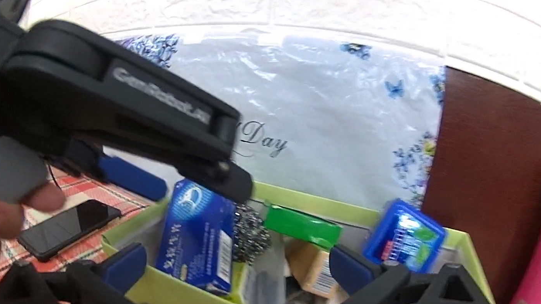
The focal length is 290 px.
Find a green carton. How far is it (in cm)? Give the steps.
Location: (301, 226)
Endpoints: (266, 214), (338, 240)
Span in pixels = √((338 − 266)² + (240 − 214)²) = 77 px
Real span ≈ 7.0 cm
Depth = focal length × real span / span in pixels = 290 × 7.0 / 77 = 26.4 cm
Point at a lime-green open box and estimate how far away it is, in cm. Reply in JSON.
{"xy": [312, 201], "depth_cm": 31.1}
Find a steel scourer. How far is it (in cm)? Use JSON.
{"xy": [251, 230], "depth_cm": 25.7}
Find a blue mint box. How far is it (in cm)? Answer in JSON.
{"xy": [406, 238], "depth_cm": 21.8}
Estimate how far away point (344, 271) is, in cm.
11.1
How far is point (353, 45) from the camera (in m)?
0.297
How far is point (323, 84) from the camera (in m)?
0.309
